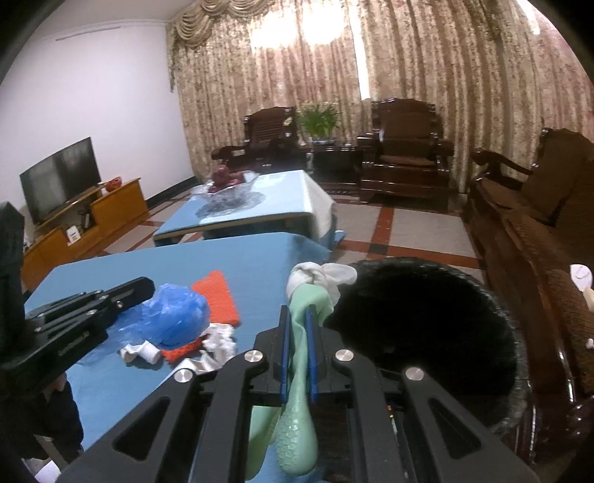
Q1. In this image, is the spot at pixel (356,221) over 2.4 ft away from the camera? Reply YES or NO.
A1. YES

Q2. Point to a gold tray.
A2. no gold tray visible

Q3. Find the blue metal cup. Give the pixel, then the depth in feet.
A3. not in frame

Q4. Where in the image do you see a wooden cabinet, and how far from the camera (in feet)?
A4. (111,212), 7.0 ft

